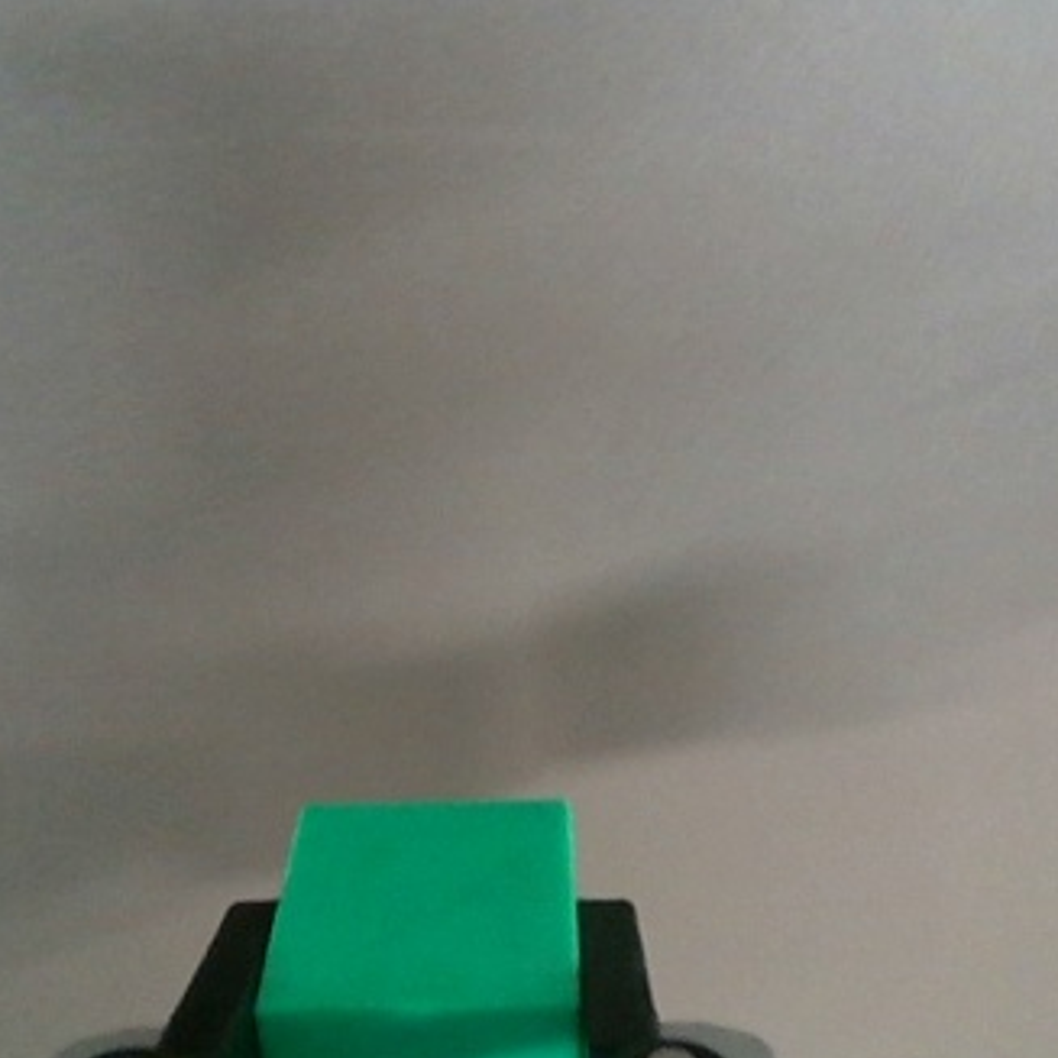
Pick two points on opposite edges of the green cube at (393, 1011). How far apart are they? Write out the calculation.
Physical size ≈ 3.3 cm
Endpoints: (260, 1011), (577, 1011)
Size in pixels = 577 − 260 = 317 px
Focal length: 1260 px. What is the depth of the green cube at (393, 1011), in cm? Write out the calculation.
Distance = focal length × physical size ÷ size in pixels = 1260 × 3.3 ÷ 317 = 13.1 cm
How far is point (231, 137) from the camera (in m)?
0.168
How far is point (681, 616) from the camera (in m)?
0.208
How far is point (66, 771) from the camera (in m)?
0.217
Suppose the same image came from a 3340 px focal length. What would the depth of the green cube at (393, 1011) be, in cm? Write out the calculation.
Distance = focal length × physical size ÷ size in pixels = 3340 × 3.3 ÷ 317 = 34.8 cm
